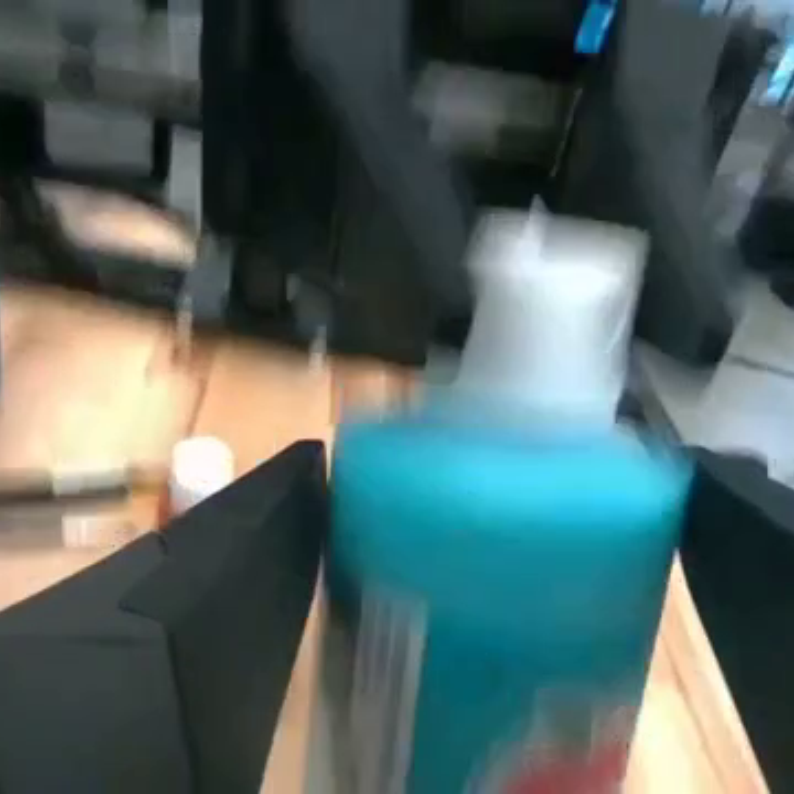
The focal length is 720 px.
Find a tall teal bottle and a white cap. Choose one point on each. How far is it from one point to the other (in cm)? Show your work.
Tall teal bottle: at (506, 503), depth ≈ 8.0 cm
White cap: at (554, 265), depth ≈ 8.7 cm
Offset across the image ≈ 2.9 cm
Depth offset = 8.7 − 8.0 = 0.7 cm
Distance = √(offset across the image² + depth offset²) = √(2.9² + 0.7²) = 3.0 cm
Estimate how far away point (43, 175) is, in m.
0.141
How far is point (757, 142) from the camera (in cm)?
15.6
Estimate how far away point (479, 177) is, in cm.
15.7
